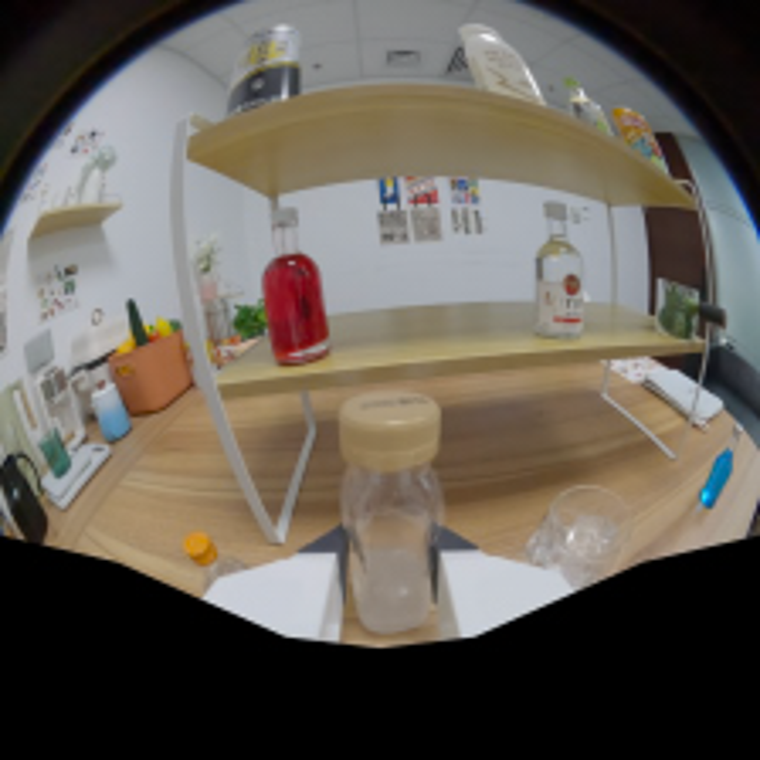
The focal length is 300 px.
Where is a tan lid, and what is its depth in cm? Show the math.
Location: (385, 432)
Opposite edges: (340, 430), (439, 430)
Apparent size = 439 - 340 = 99 px
Actual size ≈ 3.0 cm
Depth = focal length × actual size / apparent size = 300 × 3.0 / 99 = 9.1 cm
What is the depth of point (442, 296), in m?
1.947
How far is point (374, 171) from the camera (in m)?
0.251
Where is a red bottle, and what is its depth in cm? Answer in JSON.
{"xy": [293, 303], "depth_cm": 16.5}
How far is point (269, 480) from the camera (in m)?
0.316
